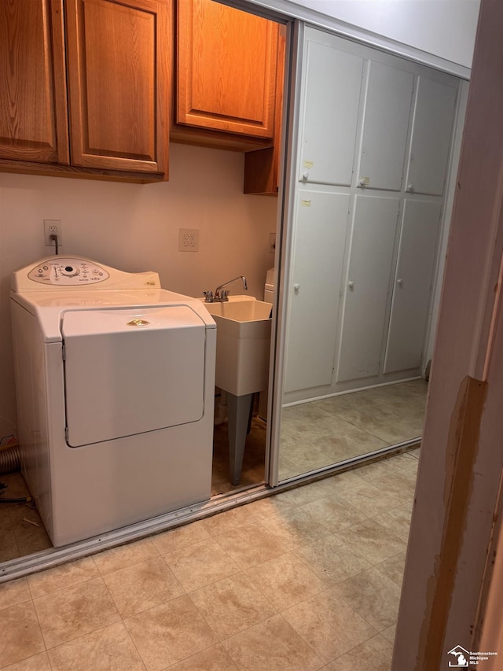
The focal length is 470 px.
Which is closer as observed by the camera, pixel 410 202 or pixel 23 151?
pixel 23 151

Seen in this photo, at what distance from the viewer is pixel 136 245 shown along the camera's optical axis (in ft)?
8.21

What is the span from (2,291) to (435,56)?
2.30 m

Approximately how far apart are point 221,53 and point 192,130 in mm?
371

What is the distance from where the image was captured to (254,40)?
2270 millimetres

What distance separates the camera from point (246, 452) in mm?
2605

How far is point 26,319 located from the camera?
1.83m

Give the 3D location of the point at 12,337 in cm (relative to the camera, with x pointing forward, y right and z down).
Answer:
(226, -115, 1)

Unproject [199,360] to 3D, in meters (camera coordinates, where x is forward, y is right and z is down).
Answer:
(1.91, -0.21, 0.10)

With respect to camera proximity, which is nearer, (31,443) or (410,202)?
(31,443)

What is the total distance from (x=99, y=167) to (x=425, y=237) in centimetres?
171

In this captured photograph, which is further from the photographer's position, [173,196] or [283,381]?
[173,196]

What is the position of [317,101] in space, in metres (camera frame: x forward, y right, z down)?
(1.99, 0.28, -0.99)

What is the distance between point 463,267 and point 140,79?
192 cm

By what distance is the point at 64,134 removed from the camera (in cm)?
188

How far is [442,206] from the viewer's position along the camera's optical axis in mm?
2506

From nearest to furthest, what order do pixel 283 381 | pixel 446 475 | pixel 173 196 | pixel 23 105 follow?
1. pixel 446 475
2. pixel 23 105
3. pixel 283 381
4. pixel 173 196

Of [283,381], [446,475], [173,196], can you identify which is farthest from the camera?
[173,196]

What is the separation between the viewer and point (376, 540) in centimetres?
193

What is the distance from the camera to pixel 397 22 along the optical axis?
2.01 meters

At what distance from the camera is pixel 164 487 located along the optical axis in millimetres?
1959

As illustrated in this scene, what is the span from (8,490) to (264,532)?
1.20 metres

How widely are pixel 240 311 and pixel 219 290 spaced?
162mm
